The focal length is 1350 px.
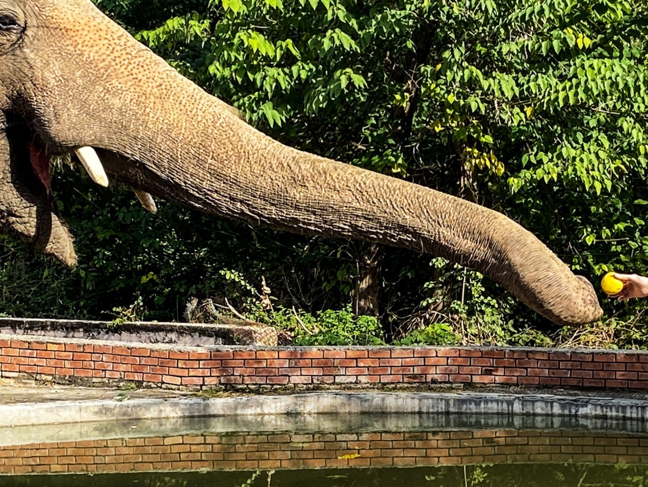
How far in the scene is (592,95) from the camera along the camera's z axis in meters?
14.8

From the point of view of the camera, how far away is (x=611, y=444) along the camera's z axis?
11.7 meters

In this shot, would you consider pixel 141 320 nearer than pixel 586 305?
No

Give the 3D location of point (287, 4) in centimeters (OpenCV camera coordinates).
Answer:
(-39, -262, 1516)

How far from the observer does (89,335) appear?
1652cm

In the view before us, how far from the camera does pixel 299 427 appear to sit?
12.5 m

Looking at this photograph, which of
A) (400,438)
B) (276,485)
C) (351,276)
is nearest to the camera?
(276,485)

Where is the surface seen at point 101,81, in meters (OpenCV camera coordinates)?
(-0.65, -0.47, 4.03)

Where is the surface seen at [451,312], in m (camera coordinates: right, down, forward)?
(1.55, 0.84, 16.40)

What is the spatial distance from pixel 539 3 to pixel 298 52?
272 centimetres

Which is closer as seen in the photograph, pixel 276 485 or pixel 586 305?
pixel 586 305

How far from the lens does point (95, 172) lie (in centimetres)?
394

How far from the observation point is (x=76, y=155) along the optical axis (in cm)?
407

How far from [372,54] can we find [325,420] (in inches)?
189

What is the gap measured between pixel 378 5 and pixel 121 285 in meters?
5.88

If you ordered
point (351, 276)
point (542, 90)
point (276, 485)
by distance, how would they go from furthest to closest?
point (351, 276) → point (542, 90) → point (276, 485)

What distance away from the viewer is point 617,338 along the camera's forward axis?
618 inches

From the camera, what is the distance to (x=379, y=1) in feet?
49.9

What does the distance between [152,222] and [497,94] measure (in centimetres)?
550

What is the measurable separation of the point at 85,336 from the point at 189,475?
246 inches

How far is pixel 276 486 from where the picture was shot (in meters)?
10.1

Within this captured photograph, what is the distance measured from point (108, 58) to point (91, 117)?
0.19 metres

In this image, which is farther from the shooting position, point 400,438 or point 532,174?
point 532,174
